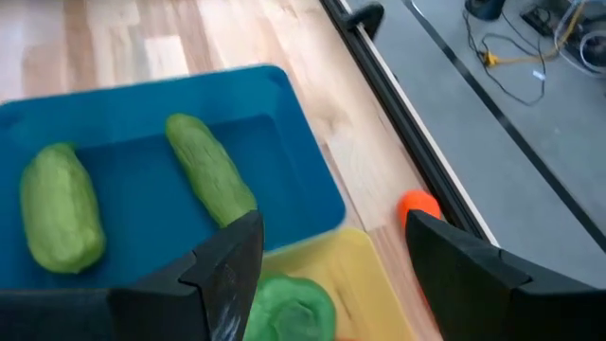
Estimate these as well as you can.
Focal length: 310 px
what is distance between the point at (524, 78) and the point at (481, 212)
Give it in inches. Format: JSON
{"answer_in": 43.6}
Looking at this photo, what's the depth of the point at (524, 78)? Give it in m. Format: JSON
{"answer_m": 1.918}
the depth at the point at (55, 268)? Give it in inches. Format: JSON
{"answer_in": 9.1}
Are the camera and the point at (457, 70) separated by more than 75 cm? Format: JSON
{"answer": true}
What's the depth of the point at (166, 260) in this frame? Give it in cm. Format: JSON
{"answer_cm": 27.7}
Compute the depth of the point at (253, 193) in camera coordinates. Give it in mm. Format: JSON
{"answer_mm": 321}
